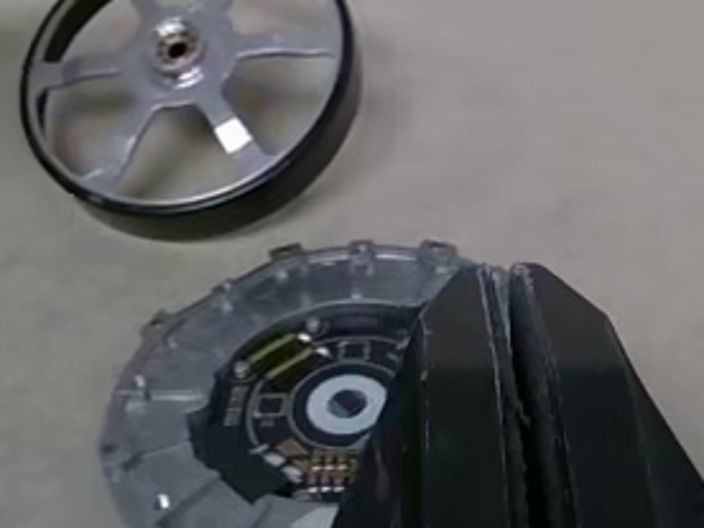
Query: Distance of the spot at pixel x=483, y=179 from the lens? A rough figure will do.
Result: 0.23 m
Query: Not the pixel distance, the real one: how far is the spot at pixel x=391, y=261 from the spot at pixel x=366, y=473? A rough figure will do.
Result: 0.13 m
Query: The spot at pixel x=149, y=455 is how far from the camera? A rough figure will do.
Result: 0.17 m
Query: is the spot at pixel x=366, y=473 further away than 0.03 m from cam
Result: Yes
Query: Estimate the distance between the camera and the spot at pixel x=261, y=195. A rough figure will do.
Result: 0.21 m
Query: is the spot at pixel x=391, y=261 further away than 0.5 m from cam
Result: No
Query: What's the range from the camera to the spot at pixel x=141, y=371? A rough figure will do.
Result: 0.19 m
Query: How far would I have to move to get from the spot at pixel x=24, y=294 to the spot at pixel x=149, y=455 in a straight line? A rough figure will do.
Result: 0.06 m
